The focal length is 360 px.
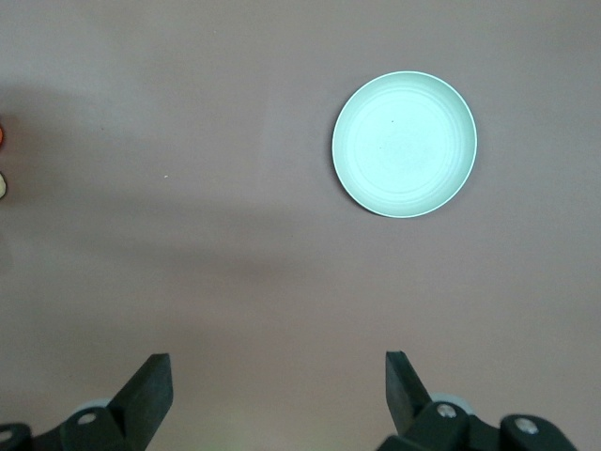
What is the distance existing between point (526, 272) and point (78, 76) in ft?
2.667

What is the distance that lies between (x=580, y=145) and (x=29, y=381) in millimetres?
1054

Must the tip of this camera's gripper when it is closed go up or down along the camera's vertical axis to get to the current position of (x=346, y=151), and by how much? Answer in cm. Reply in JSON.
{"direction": "up", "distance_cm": 18.0}

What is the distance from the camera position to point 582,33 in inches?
21.51

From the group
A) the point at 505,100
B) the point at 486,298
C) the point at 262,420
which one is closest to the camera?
the point at 505,100

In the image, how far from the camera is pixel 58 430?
100 millimetres

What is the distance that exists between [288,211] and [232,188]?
0.102 meters

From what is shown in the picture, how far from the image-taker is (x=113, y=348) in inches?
26.12

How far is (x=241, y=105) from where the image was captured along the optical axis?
587mm

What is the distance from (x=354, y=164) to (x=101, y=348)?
56.3 cm

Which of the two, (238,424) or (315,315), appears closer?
(315,315)

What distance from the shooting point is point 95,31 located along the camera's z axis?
1.901ft

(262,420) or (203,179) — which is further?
(262,420)

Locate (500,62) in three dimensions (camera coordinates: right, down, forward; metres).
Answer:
(0.307, -0.255, 0.558)

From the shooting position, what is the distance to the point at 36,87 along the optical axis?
0.598m

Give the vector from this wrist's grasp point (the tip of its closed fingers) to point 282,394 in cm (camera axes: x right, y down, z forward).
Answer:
(-2.7, 24.6, 49.8)

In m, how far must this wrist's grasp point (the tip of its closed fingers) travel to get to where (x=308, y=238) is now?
0.454

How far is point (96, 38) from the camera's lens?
0.581 m

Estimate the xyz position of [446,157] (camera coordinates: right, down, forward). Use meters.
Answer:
(0.230, -0.111, 0.578)

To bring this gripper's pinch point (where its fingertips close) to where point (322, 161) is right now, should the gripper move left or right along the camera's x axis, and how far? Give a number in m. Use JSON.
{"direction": "right", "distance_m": 0.043}

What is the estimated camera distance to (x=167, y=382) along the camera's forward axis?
0.147 m

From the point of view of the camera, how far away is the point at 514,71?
0.559 metres

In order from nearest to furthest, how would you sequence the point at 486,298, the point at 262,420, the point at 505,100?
the point at 505,100 < the point at 486,298 < the point at 262,420

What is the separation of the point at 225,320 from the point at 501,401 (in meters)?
0.514

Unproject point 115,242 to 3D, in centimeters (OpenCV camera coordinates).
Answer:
(-32.7, 2.8, 63.2)

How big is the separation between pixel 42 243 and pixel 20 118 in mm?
215

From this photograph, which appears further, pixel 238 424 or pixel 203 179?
pixel 238 424
